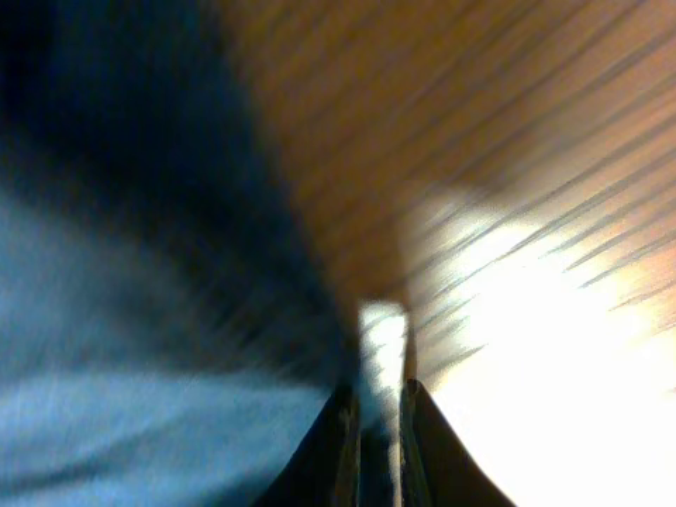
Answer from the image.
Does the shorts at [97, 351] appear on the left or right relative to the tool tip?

Left

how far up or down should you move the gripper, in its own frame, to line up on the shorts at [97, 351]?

Up 0.5 inches

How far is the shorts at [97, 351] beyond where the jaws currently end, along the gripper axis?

About 0.2 inches

